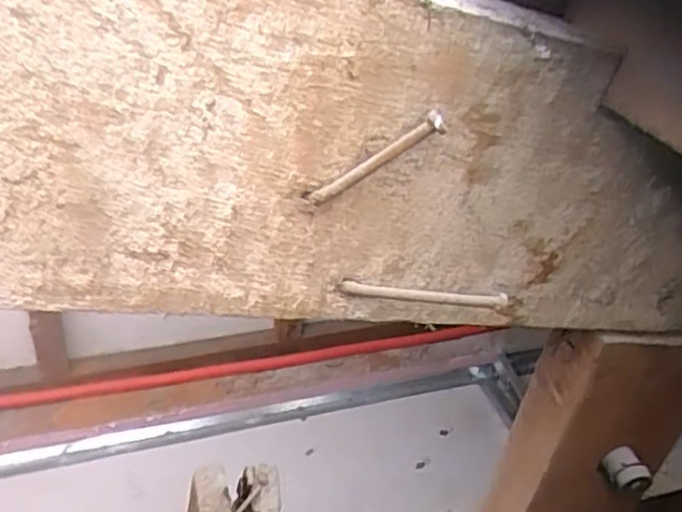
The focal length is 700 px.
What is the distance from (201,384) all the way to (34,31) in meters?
1.18

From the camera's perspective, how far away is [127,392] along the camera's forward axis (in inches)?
50.87

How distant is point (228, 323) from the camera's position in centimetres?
133.4

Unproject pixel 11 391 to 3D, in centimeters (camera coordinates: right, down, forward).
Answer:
(-59.0, 24.2, 125.6)

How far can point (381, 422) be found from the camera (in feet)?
4.46

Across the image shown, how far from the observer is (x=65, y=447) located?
48.58 inches

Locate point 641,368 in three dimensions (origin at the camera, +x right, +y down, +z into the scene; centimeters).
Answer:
(18.8, 7.0, 43.8)

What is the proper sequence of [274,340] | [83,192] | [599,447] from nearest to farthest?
[83,192]
[599,447]
[274,340]

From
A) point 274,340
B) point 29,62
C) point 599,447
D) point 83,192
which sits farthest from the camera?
point 274,340

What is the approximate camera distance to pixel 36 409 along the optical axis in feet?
4.10

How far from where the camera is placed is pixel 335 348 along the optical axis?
1.40 m

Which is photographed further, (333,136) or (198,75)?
(333,136)

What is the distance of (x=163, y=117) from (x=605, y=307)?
271mm

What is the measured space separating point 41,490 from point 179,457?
0.775 feet

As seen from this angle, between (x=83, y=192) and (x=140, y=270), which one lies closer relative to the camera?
(x=83, y=192)

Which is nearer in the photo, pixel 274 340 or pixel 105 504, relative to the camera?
pixel 105 504

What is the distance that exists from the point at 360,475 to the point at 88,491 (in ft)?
1.58

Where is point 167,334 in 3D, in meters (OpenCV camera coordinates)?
(-0.325, 0.146, 1.315)

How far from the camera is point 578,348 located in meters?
0.43

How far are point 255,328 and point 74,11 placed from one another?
1.19m

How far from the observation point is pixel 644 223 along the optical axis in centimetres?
36.4

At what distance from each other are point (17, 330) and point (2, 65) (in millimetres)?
1090

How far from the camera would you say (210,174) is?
0.864 ft
